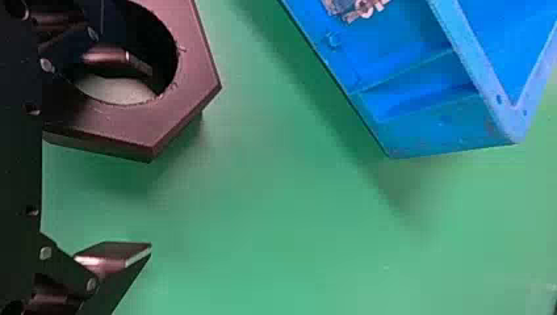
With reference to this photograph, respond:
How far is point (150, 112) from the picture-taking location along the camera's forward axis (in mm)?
129

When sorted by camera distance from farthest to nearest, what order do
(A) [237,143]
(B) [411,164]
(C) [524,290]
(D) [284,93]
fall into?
(C) [524,290], (B) [411,164], (D) [284,93], (A) [237,143]

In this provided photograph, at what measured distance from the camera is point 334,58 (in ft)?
0.774

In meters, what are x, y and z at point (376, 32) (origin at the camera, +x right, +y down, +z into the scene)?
(0.069, -0.092, 0.202)

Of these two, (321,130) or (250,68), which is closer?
(250,68)

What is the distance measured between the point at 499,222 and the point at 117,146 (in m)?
0.429

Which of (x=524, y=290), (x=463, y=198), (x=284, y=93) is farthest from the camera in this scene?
(x=524, y=290)

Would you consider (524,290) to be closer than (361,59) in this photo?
No

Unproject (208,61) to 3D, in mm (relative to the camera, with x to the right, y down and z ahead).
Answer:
(-37, -51, 145)

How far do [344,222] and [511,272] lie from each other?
0.912 feet

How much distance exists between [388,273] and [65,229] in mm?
251

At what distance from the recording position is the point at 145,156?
13.2 cm

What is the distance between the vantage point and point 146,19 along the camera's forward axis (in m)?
0.140

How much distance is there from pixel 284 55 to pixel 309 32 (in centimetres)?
2.9

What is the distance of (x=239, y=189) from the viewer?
20.3 cm

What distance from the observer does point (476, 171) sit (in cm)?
34.4

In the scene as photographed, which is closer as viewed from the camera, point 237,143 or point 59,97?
point 59,97

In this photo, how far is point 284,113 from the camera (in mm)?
227

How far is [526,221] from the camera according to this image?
1.267ft

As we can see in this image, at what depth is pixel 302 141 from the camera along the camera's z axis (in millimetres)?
232

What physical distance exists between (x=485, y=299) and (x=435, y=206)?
0.135m

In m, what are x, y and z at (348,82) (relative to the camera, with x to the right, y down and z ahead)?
(0.059, -0.066, 0.241)

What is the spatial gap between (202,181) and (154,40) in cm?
9.0
